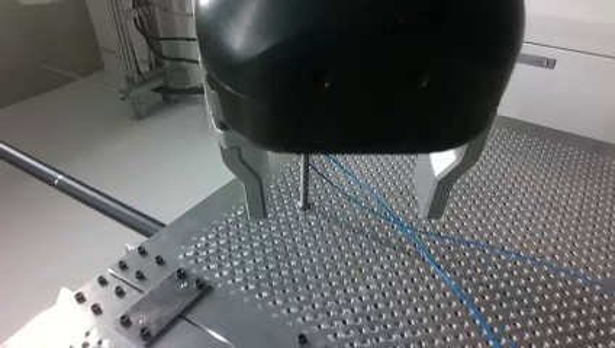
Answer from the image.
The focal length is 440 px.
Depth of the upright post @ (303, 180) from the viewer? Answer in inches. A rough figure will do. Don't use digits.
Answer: Twenty-four inches.
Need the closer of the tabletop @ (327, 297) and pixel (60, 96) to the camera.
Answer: The tabletop @ (327, 297).
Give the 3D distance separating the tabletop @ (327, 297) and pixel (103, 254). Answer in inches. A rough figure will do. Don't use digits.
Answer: Fifty inches.
